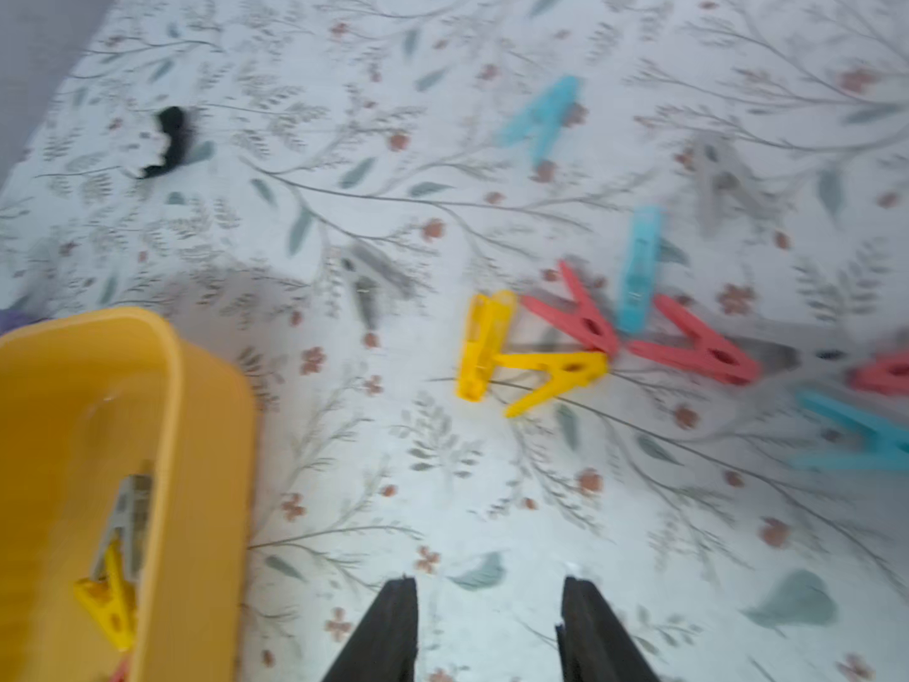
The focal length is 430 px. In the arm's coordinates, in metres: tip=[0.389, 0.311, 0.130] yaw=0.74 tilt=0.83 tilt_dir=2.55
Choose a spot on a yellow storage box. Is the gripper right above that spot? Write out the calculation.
Yellow storage box: pixel (90, 400)
Going straight down, the gripper lands at: (551, 567)
Error right in the picture ≈ -0.297 m
Error up in the picture ≈ 0.088 m
Picture right, in the arm's axes = (cos(yaw), sin(yaw)) = (cos(0.74), sin(0.74)) = (0.738, 0.674)
Picture up, in the arm's axes = (-sin(yaw), cos(yaw)) = (-0.674, 0.738)
Move = error right · picture right + error up · picture up = -0.297 · (0.738, 0.674) + 0.088 · (-0.674, 0.738) = (-0.278, -0.135) m
New position = tip + move = (0.389, 0.311) + (-0.278, -0.135) = (0.111, 0.176) m
Distance to move = √((-0.278)² + (-0.135)²) = 0.309 m
Lined up (within 0.02 m)? 0.309 ≥ 0.02, so no
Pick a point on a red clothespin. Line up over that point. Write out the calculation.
Red clothespin: pixel (713, 358)
Going straight down, the gripper lands at: (551, 567)
Error right in the picture ≈ 0.080 m
Error up in the picture ≈ 0.084 m
Picture right, in the arm's axes = (cos(yaw), sin(yaw)) = (cos(0.74), sin(0.74)) = (0.738, 0.674)
Picture up, in the arm's axes = (-sin(yaw), cos(yaw)) = (-0.674, 0.738)
Move = error right · picture right + error up · picture up = 0.080 · (0.738, 0.674) + 0.084 · (-0.674, 0.738) = (0.002, 0.116) m
New position = tip + move = (0.389, 0.311) + (0.002, 0.116) = (0.391, 0.427) m
Distance to move = √(0.002² + 0.116²) = 0.116 m
Lined up to begin with (within 0.02 m)? 0.116 ≥ 0.02, so no
